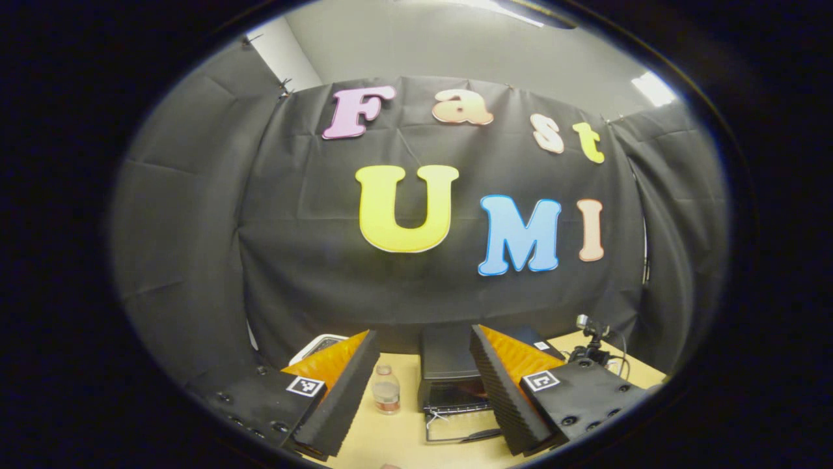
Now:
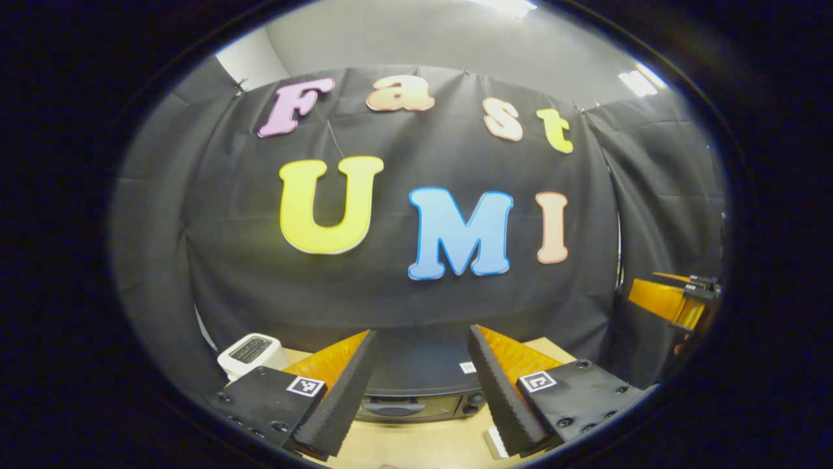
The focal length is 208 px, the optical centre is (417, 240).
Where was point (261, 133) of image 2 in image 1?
[326, 135]
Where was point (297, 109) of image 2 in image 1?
[362, 115]
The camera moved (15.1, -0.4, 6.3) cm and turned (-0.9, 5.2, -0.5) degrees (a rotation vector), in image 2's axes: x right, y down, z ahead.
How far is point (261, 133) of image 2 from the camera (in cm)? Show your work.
Same point in image 1: (326, 135)
Lens distortion: too large to triangulate
Depth by eye ≈ 43.1 cm
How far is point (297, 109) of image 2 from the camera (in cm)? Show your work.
Same point in image 1: (362, 115)
Lens distortion: too large to triangulate
Depth by eye ≈ 44.0 cm
